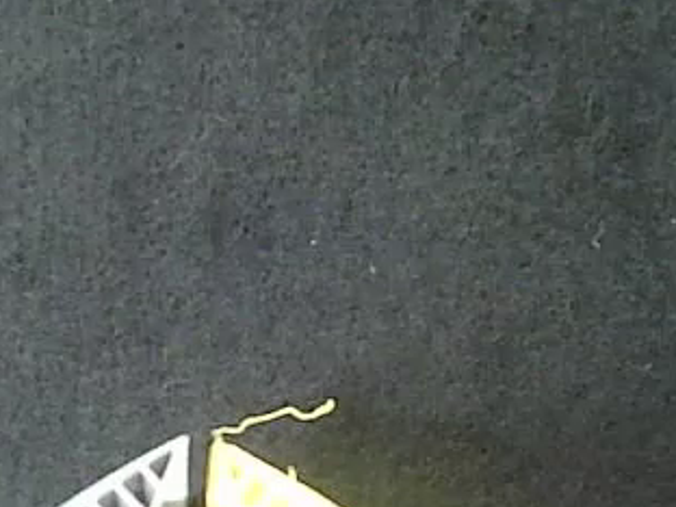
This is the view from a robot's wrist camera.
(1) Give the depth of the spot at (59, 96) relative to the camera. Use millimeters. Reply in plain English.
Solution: The z-distance from the camera to the spot at (59, 96) is 159mm.
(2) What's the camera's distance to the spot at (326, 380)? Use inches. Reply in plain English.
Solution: In this image, the depth of the spot at (326, 380) is roughly 5.7in.
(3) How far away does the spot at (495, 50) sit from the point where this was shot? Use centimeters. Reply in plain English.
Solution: Along the camera's viewing axis, the spot at (495, 50) is 15.3cm out.
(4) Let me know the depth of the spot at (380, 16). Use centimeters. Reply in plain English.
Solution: From where the picture was taken, the spot at (380, 16) is about 15.6cm away.
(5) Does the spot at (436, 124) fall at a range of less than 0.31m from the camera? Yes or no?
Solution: yes
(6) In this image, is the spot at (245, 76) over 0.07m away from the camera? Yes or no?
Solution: yes
